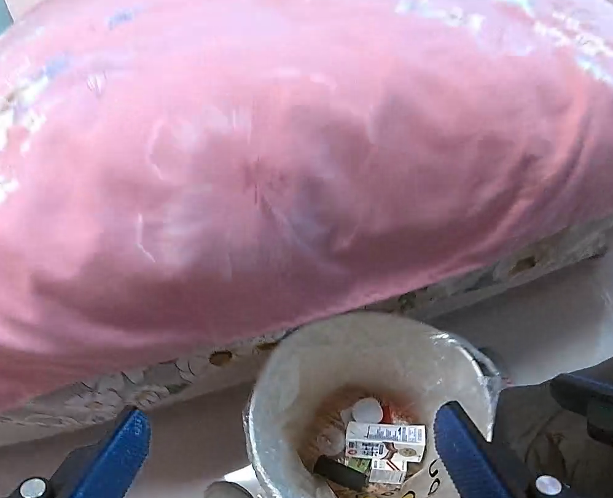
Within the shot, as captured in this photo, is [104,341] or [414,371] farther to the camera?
[414,371]

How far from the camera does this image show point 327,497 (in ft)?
1.33

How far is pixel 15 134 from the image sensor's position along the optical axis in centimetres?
26.5

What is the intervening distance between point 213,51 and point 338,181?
0.16 metres

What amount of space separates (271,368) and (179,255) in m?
0.20

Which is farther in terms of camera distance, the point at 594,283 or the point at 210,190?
the point at 594,283

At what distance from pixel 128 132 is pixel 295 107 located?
106 mm

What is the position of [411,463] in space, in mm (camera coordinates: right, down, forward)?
(161, 314, 481)

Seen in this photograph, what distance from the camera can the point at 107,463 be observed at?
7.3 cm

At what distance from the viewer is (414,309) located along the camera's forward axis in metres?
0.42

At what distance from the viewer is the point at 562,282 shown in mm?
703

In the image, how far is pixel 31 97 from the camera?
12.26 inches

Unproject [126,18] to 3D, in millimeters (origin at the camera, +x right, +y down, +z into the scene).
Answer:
(-243, -336, 414)

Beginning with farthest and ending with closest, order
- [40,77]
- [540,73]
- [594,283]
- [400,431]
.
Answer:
[594,283] > [400,431] > [40,77] > [540,73]

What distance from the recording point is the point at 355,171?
0.753 feet

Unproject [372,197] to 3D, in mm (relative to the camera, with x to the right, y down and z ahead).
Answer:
(42, -34, 239)

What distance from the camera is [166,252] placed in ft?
0.71

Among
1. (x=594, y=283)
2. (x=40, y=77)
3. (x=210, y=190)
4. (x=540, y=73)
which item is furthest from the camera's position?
(x=594, y=283)

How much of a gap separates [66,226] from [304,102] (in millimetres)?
166

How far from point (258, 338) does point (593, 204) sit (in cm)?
37.2

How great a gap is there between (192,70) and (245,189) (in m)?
0.11

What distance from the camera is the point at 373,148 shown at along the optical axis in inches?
8.94
